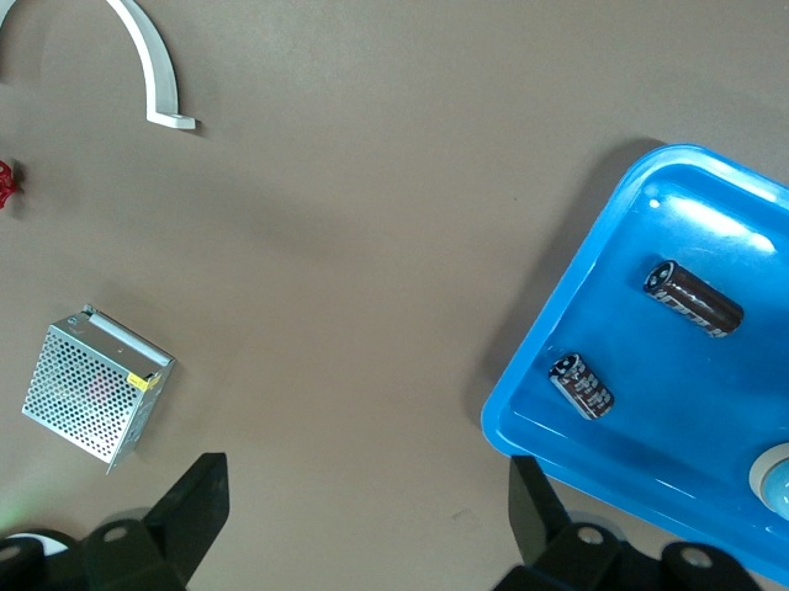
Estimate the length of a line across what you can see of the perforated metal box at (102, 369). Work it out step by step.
Physical size ≈ 12.1 cm
Opposite edges: (61, 436), (128, 328)
Apparent size = √((128 - 61)² + (436 - 328)²) = 127 px
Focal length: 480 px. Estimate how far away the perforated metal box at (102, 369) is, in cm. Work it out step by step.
Distance from the camera = focal length × physical size / apparent size = 480 × 12.1 / 127 = 45.7 cm
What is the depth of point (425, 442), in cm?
43.5
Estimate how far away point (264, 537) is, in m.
0.500
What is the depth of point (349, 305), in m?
0.403
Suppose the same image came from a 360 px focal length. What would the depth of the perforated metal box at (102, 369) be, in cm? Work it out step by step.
Distance from the camera = focal length × physical size / apparent size = 360 × 12.1 / 127 = 34.3 cm
